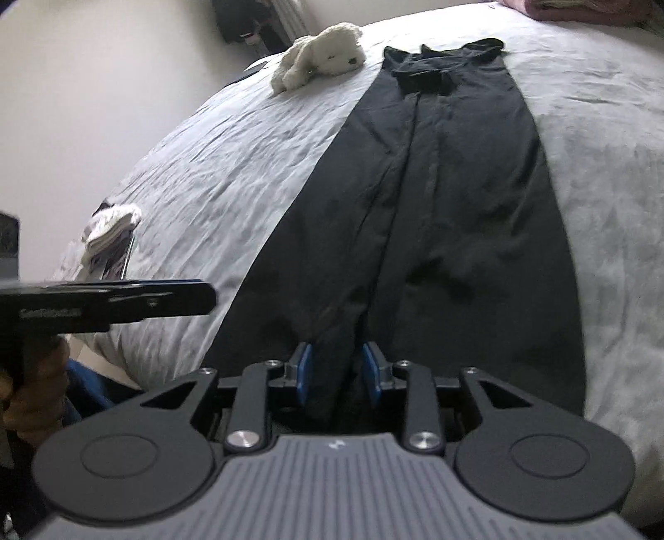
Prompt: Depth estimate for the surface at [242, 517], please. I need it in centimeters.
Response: 4cm.

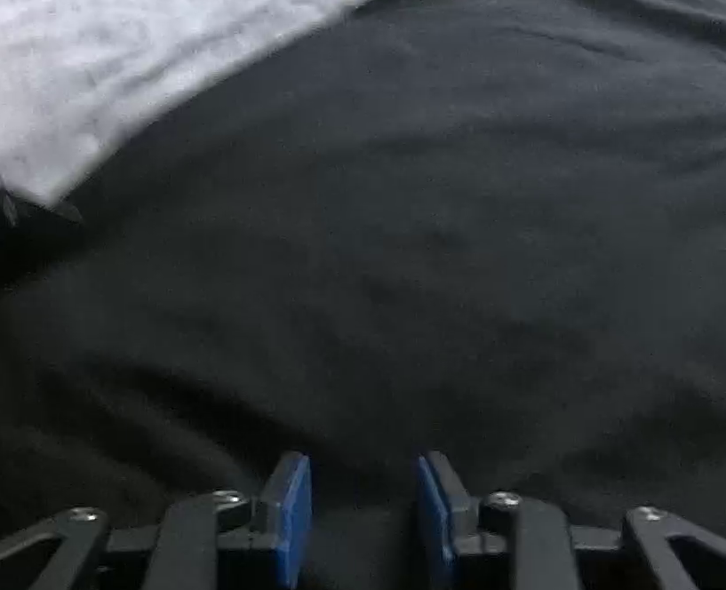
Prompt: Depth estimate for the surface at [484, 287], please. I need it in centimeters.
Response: 21cm.

